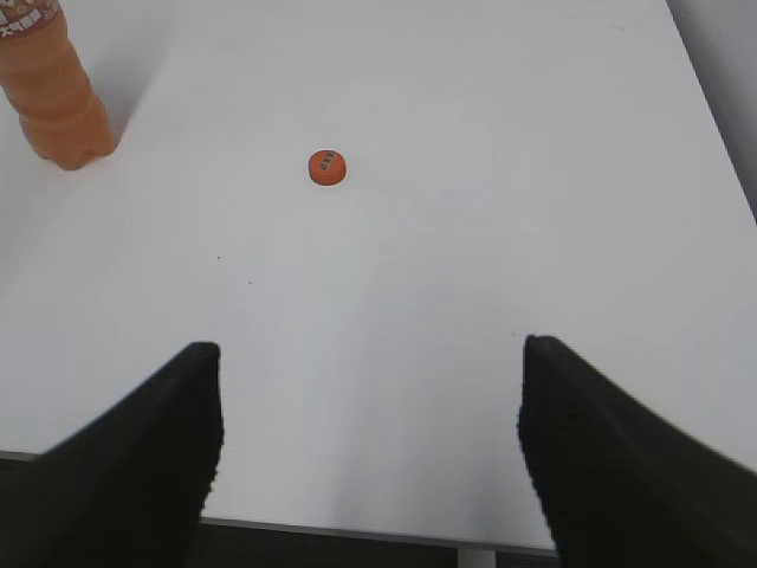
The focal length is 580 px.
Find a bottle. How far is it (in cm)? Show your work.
Position in the image: (47, 99)
Edges: (8, 98), (81, 66)
Apparent size = sqrt((81 - 8)**2 + (98 - 66)**2) = 80 px
True size ~ 5.5 cm
Distance from the camera = focal length * true size / apparent size = 580 * 5.5 / 80 = 39.9 cm
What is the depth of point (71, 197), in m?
0.442
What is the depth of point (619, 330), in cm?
38.2
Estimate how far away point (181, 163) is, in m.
0.466
